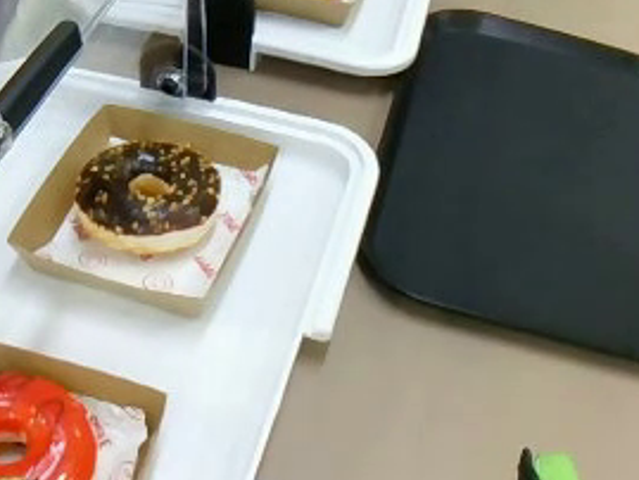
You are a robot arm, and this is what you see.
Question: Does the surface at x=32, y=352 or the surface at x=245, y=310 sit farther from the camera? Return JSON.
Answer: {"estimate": "surface at x=245, y=310"}

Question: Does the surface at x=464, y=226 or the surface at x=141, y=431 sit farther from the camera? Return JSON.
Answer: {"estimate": "surface at x=464, y=226"}

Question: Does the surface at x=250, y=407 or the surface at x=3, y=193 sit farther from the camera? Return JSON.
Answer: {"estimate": "surface at x=3, y=193"}

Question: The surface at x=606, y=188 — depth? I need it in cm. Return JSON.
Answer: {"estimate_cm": 63.4}

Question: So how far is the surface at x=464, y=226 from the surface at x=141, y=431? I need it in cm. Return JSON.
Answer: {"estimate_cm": 26.6}

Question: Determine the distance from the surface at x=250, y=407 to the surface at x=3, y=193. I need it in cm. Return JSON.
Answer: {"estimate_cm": 23.0}

